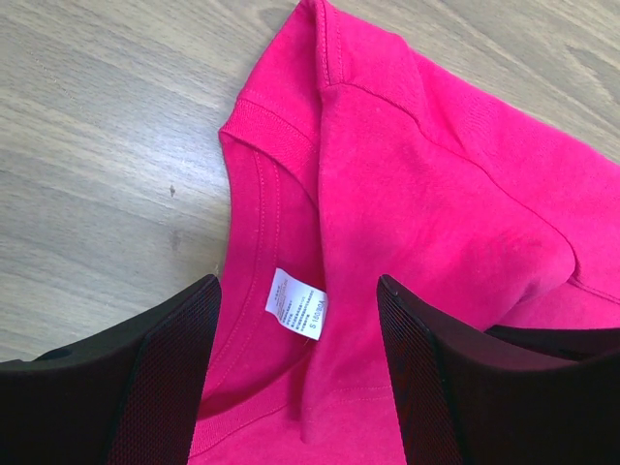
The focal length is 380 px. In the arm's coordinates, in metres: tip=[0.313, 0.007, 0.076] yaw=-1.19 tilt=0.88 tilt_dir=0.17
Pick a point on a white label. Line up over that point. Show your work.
White label: pixel (297, 304)
Where the gripper would land: (274, 262)
Gap right in the picture ≈ 0.009 m
Gap up in the picture ≈ -0.020 m
Picture right, in the arm's axes = (cos(yaw), sin(yaw)) = (cos(-1.19), sin(-1.19)) = (0.372, -0.928)
Picture up, in the arm's axes = (-sin(yaw), cos(yaw)) = (0.928, 0.372)
Move = gap right × picture right + gap up × picture up = 0.009 × (0.372, -0.928) + (-0.020) × (0.928, 0.372) = (-0.015, -0.016) m
New position = tip + move = (0.313, 0.007) + (-0.015, -0.016) = (0.298, -0.009) m
Length of the move = √((-0.015)² + (-0.016)²) = 0.022 m
Lined up to begin with (within 0.02 m)? 0.022 ≥ 0.02, so no
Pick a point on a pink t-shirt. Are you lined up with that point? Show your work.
Pink t-shirt: pixel (373, 165)
Where the gripper would land: (274, 262)
Gap right in the picture ≈ 0.055 m
Gap up in the picture ≈ 0.053 m
Picture right, in the arm's axes = (cos(yaw), sin(yaw)) = (cos(-1.19), sin(-1.19)) = (0.372, -0.928)
Picture up, in the arm's axes = (-sin(yaw), cos(yaw)) = (0.928, 0.372)
Move = gap right × picture right + gap up × picture up = 0.055 × (0.372, -0.928) + 0.053 × (0.928, 0.372) = (0.070, -0.031) m
New position = tip + move = (0.313, 0.007) + (0.070, -0.031) = (0.383, -0.024) m
Length of the move = √(0.070² + (-0.031)²) = 0.077 m
Lined up (within 0.02 m)? 0.077 ≥ 0.02, so no
